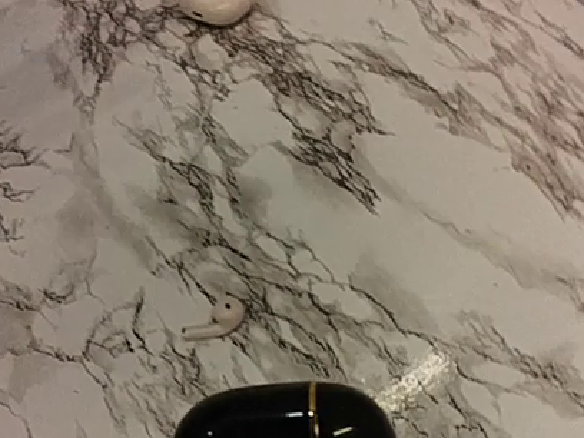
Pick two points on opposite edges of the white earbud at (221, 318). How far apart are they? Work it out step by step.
Real size ≈ 3.0 cm
Edge pixels: (195, 340), (242, 302)
Size in the image = √((242 − 195)² + (340 − 302)²) = 60 px
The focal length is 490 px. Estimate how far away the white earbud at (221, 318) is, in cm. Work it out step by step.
Depth = focal length × real size ÷ size in the image = 490 × 3.0 ÷ 60 = 24.5 cm
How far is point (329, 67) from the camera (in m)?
0.316
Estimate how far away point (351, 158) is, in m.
0.285
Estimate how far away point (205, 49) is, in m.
0.324
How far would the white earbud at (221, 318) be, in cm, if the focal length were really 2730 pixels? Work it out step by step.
Depth = focal length × real size ÷ size in the image = 2730 × 3.0 ÷ 60 = 136.5 cm
